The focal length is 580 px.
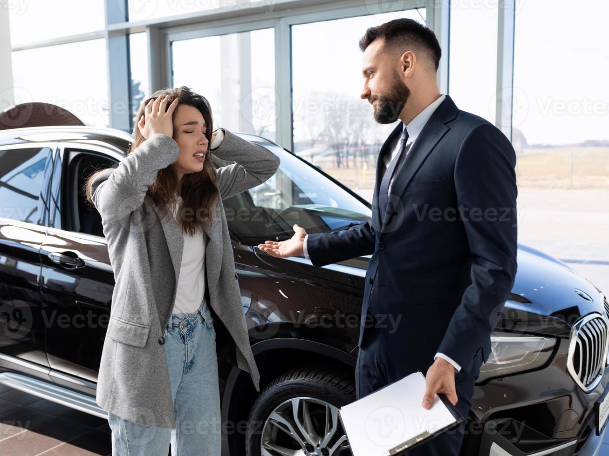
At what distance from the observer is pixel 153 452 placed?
1.70m

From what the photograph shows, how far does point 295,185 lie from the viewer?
286 centimetres

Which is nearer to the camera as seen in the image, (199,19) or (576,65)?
(576,65)

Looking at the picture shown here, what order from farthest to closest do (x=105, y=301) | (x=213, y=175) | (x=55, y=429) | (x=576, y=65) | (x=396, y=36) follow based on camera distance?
(x=576, y=65) > (x=55, y=429) > (x=105, y=301) > (x=213, y=175) > (x=396, y=36)

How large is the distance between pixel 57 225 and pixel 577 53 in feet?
12.3

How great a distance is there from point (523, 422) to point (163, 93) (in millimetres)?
1493

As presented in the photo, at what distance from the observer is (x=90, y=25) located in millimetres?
6826

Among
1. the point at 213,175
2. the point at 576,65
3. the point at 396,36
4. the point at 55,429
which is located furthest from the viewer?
the point at 576,65

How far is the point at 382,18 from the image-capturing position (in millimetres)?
5163

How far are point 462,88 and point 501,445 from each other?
10.8 ft

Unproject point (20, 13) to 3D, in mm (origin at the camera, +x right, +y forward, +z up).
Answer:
(-3603, 7258, 2724)

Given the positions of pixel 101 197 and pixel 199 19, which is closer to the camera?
pixel 101 197

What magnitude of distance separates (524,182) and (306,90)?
2208 millimetres

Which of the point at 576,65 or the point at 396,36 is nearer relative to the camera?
the point at 396,36

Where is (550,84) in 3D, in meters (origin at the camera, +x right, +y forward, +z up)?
(1.84, 4.36, 1.07)

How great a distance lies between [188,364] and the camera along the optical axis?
1730 mm

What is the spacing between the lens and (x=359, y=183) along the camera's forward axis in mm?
5496

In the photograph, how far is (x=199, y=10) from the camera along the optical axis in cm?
587

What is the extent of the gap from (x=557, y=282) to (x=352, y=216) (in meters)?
0.93

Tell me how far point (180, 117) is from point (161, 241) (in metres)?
0.36

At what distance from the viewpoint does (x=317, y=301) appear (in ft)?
6.66

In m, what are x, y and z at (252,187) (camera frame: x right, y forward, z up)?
(-0.19, 2.05, 0.14)

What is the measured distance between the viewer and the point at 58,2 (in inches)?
276
